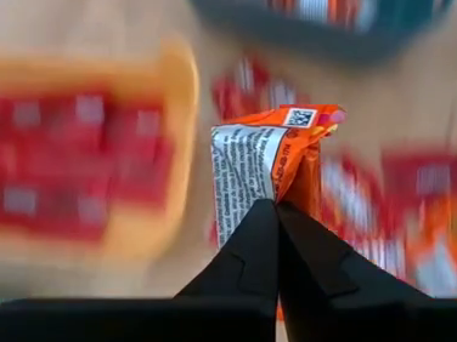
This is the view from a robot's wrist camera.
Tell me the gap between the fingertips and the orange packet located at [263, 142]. 0.9 in
